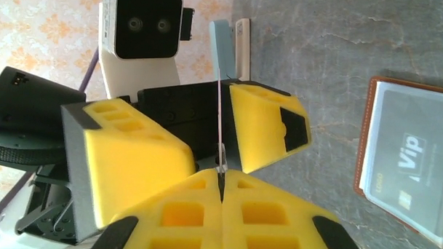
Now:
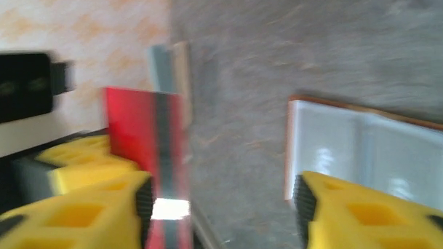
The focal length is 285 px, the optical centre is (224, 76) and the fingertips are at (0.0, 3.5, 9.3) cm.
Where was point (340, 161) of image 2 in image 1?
[431, 152]
